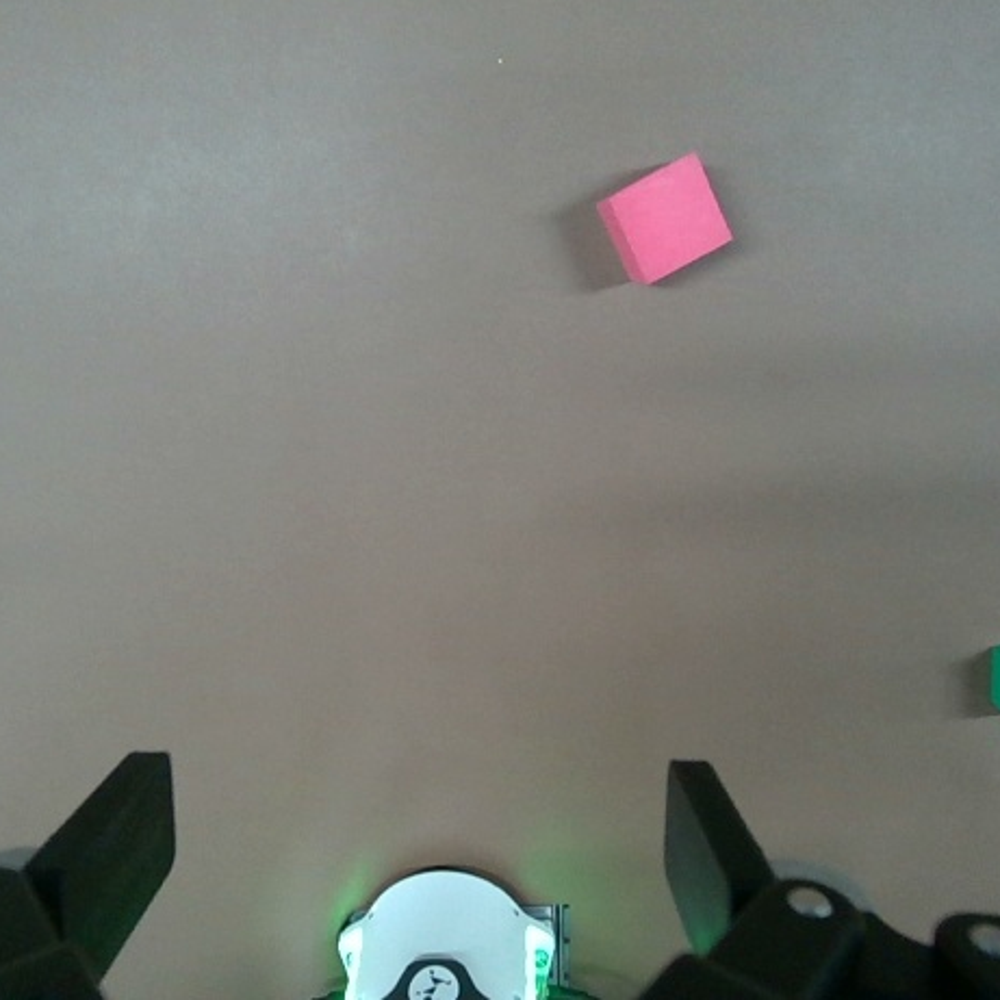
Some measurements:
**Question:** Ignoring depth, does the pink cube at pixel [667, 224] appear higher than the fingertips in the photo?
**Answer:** Yes.

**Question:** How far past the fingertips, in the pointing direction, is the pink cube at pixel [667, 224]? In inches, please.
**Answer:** Approximately 14.8 in.

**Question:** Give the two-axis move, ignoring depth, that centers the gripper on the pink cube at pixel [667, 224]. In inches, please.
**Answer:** Right 5.1 in; up 7.6 in.

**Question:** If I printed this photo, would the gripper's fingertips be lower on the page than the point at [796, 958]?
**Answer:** No.

